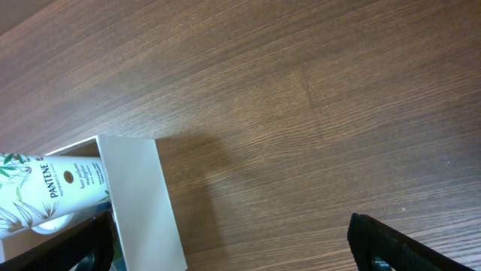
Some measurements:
Find: distance between gripper tips and the Pantene tube @ column 52, row 185. Give it in cm. Answer: 19.1
